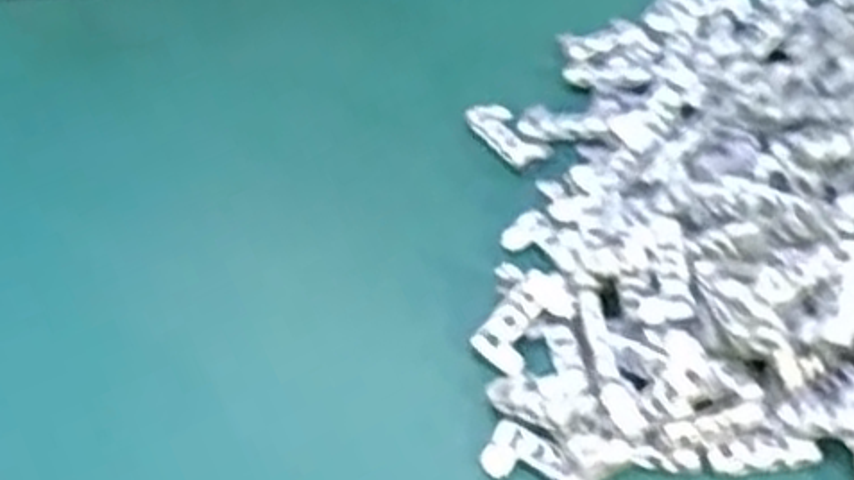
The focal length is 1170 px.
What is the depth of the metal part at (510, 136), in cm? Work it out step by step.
Endpoints: (473, 106), (537, 164)
Actual size ≈ 3.0 cm
Size in the image = √((537 − 473)² + (164 − 106)²) = 86 px
Depth = focal length × actual size / size in the image = 1170 × 3.0 / 86 = 40.8 cm
